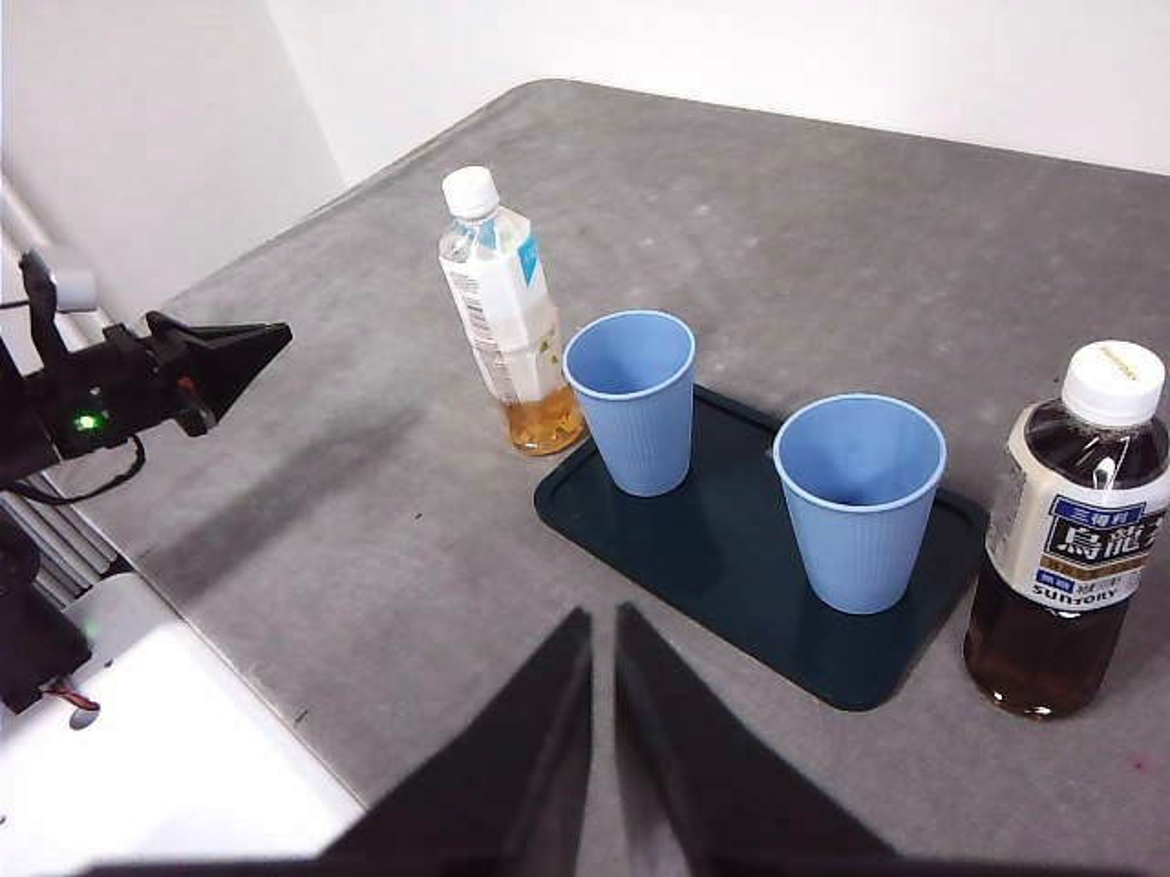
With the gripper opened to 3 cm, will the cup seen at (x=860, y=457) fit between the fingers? nope
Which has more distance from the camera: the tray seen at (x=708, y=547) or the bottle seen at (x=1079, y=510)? the tray
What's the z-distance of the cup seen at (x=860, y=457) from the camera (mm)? 465 mm.
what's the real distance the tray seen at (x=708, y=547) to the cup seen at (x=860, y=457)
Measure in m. My estimate is 0.112 m.
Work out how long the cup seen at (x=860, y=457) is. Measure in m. 0.116 m end to end.
